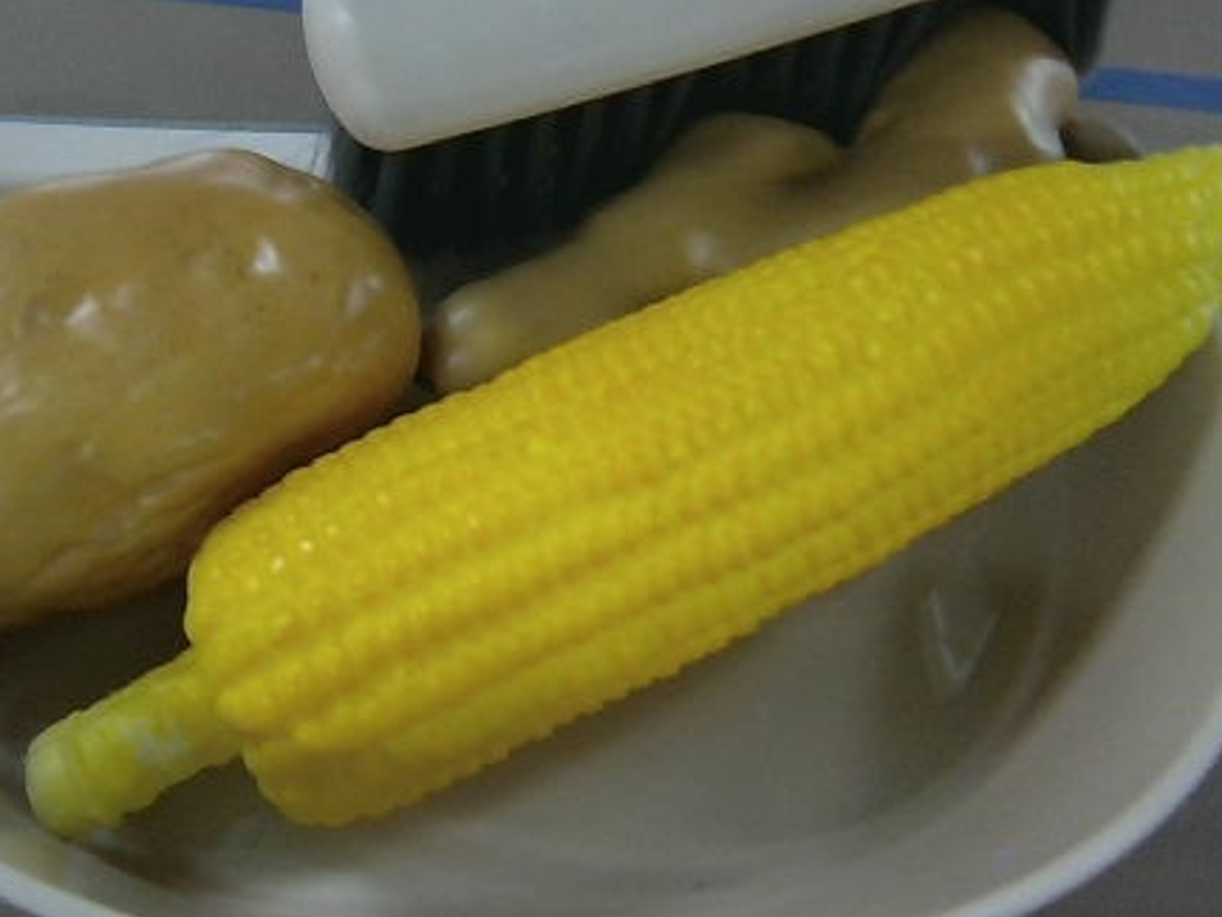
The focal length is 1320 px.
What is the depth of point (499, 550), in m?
0.169
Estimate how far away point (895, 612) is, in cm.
21.4
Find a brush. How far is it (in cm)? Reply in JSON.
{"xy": [510, 49], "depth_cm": 18.4}
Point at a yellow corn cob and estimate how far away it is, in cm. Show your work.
Location: (553, 536)
Edges: (599, 331), (748, 630)
Apparent size = √((748 − 599)² + (630 − 331)²) = 334 px
Real size ≈ 4.5 cm
Distance from the camera = focal length × real size / apparent size = 1320 × 4.5 / 334 = 17.8 cm
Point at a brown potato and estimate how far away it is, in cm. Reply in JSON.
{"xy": [125, 346], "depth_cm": 18.2}
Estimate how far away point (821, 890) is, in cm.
18.8
